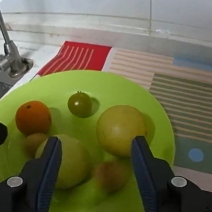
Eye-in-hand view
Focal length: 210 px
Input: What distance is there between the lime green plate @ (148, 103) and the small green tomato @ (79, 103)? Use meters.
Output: Roughly 0.076 meters.
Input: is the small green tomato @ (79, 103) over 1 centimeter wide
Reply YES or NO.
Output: YES
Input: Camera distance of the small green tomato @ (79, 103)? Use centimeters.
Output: That's 23.4 centimeters.
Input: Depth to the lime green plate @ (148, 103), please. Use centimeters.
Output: The depth is 23.2 centimeters.
